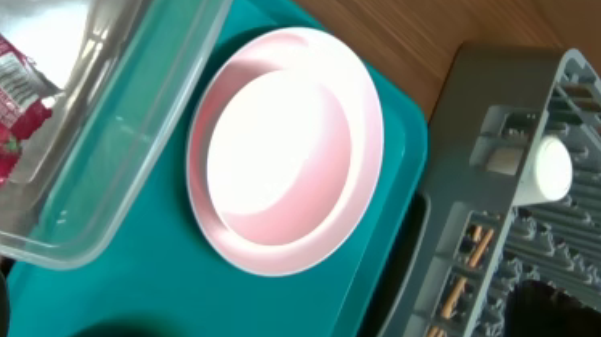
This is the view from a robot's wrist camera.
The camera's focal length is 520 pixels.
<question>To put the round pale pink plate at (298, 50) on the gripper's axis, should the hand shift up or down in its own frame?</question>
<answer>down</answer>
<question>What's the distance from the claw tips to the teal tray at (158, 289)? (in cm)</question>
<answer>about 28.5 cm</answer>
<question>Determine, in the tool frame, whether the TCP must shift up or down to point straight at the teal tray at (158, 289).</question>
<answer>down</answer>
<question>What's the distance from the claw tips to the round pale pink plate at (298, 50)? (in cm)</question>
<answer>about 30.6 cm</answer>
